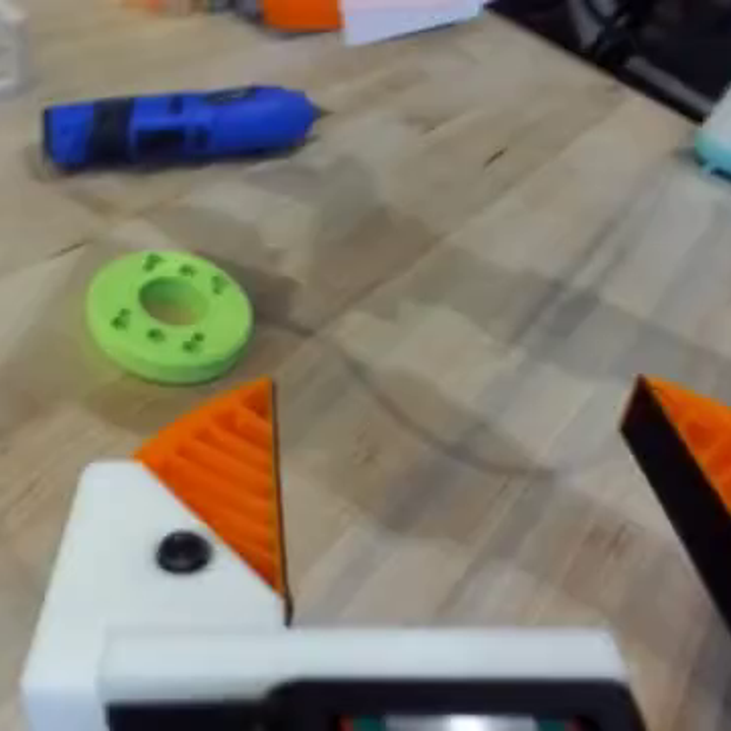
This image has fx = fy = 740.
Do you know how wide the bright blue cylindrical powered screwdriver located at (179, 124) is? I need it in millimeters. around 45 mm
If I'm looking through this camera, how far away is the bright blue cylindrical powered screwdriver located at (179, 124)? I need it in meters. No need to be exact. around 0.49 m
